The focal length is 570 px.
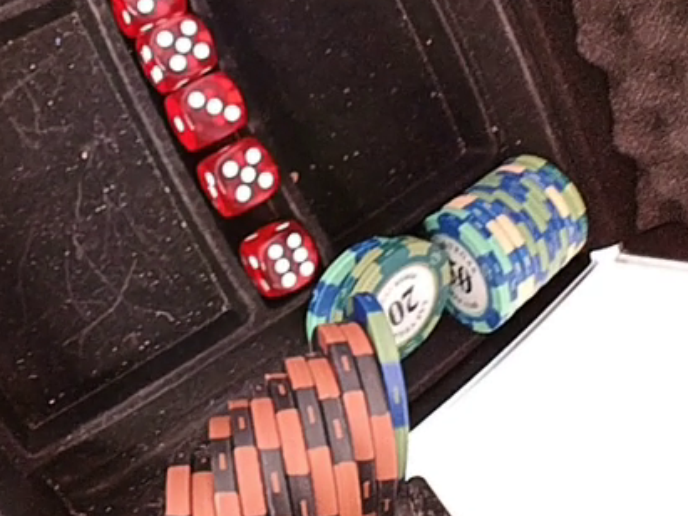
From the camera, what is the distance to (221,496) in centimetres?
7.4

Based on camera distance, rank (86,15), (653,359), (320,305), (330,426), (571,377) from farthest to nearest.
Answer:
1. (571,377)
2. (653,359)
3. (320,305)
4. (86,15)
5. (330,426)

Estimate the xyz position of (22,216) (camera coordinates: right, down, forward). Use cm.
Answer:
(-7.6, -0.9, 12.1)

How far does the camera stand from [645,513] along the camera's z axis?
0.19 m

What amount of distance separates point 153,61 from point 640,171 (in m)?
0.16

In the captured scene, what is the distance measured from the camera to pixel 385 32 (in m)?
0.16

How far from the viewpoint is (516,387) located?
0.22 m

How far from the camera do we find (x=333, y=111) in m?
0.16

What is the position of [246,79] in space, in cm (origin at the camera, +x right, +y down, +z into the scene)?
(-2.5, -4.7, 14.4)

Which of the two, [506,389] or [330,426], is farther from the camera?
[506,389]

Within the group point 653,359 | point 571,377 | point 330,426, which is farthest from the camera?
point 571,377

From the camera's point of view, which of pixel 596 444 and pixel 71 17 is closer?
pixel 71 17

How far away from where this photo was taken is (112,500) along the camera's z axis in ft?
0.43

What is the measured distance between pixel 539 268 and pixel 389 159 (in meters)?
0.06

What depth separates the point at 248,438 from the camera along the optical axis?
8.1cm

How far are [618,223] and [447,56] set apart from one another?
0.283ft

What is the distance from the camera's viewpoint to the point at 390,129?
0.546 ft

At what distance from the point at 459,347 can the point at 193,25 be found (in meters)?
0.12

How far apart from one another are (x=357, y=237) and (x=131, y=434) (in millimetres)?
82

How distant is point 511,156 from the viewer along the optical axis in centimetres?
18.1

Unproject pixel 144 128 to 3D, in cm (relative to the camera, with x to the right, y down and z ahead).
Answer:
(-4.9, -3.2, 13.1)

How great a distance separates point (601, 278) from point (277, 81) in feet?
0.47

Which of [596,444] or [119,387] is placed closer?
[119,387]
